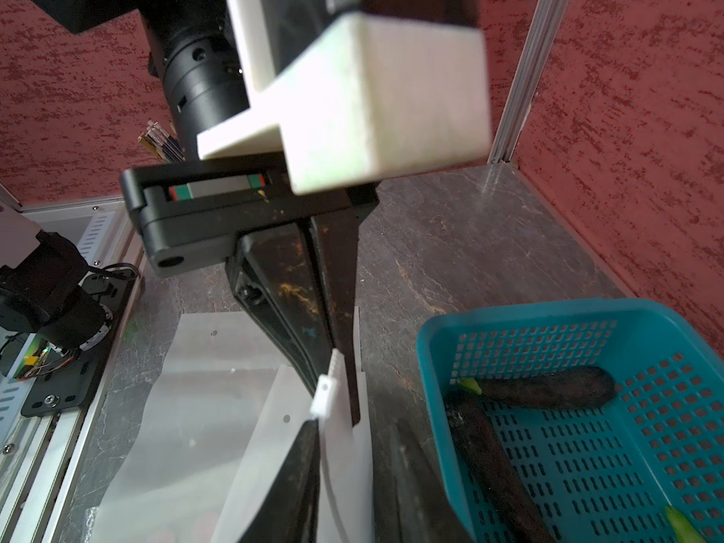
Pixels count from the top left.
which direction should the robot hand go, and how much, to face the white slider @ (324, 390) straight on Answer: left by 1.1cm / up by 0.7cm
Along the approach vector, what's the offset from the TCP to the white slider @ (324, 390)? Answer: approximately 1.1cm
